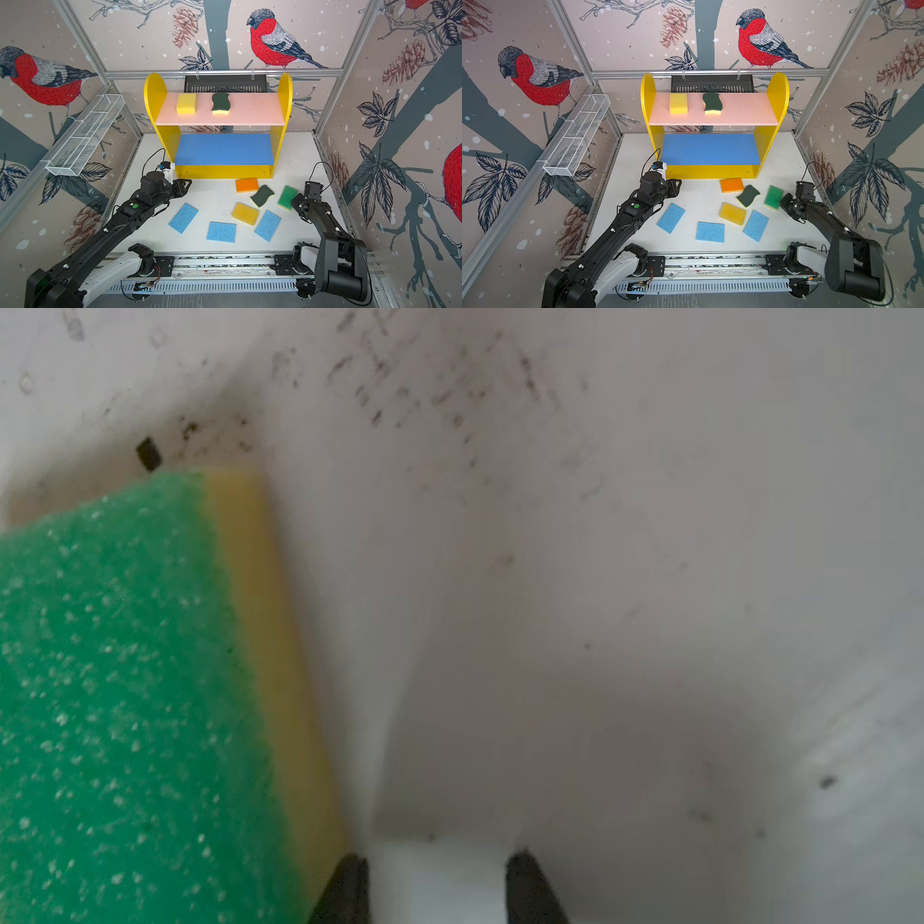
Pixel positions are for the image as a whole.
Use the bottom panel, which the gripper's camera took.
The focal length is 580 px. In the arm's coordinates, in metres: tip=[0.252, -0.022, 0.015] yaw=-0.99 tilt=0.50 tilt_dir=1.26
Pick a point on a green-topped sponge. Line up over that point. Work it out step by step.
Green-topped sponge: at (114, 743)
Going straight down, the gripper lands at: (452, 860)
Offset right in the picture ≈ -0.051 m
Offset up in the picture ≈ 0.022 m
Picture right, in the arm's axes = (cos(yaw), sin(yaw)) = (cos(-0.99), sin(-0.99)) = (0.549, -0.836)
Picture up, in the arm's axes = (-sin(yaw), cos(yaw)) = (0.836, 0.549)
Move = offset right · picture right + offset up · picture up = -0.051 · (0.549, -0.836) + 0.022 · (0.836, 0.549) = (-0.010, 0.055) m
New position = tip + move = (0.252, -0.022) + (-0.010, 0.055) = (0.242, 0.033) m
Distance to move = √((-0.010)² + 0.055²) = 0.056 m
Lined up before moving (within 0.02 m)? 0.056 ≥ 0.02, so no
